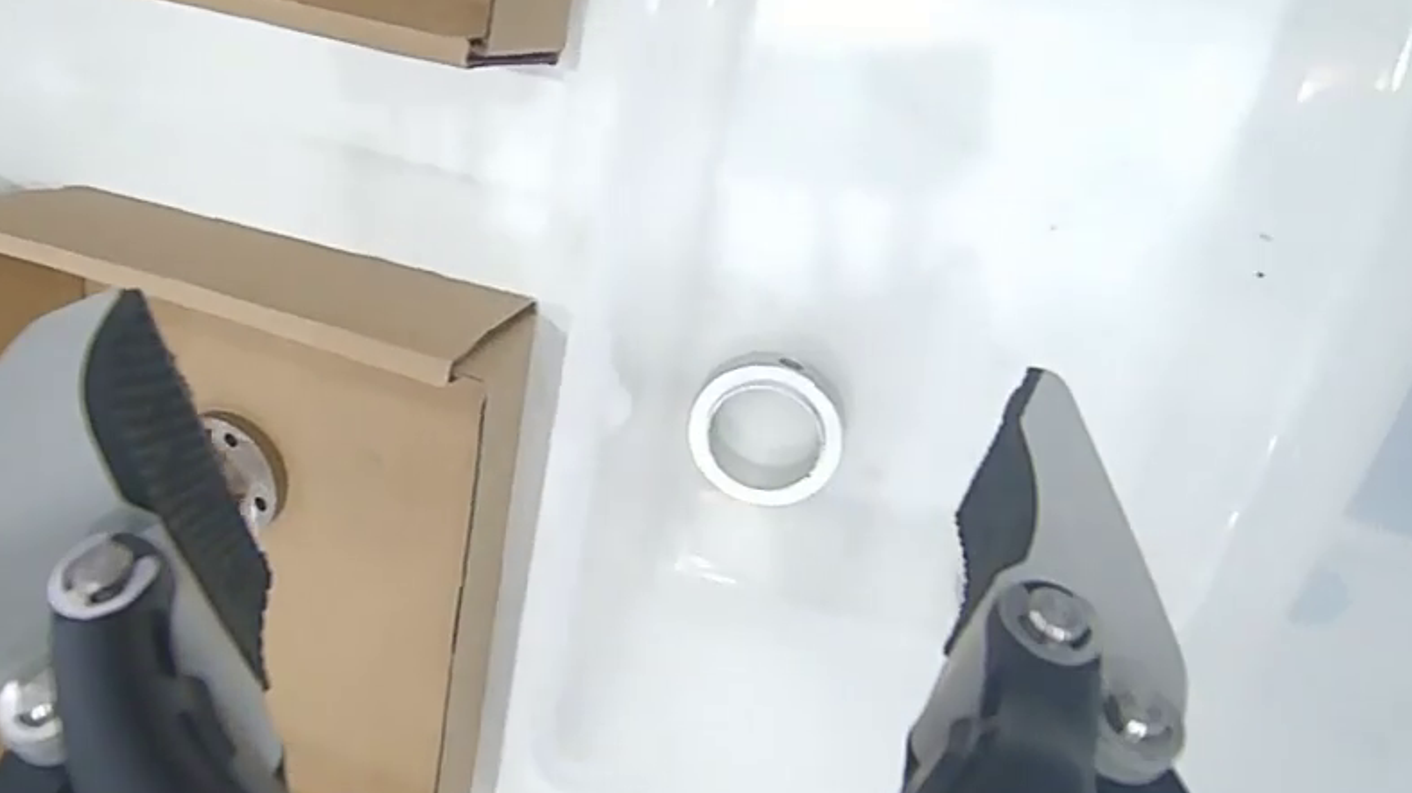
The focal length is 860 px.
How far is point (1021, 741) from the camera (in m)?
0.070
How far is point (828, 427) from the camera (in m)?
0.270
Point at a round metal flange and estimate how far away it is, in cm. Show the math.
Position in the image: (793, 456)
Opposite edges: (688, 431), (842, 431)
Span in pixels = 842 − 688 = 154 px
Physical span ≈ 4.9 cm
Distance from the camera = focal length × physical span ÷ span in pixels = 860 × 4.9 ÷ 154 = 27.4 cm
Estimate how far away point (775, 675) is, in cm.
31.6
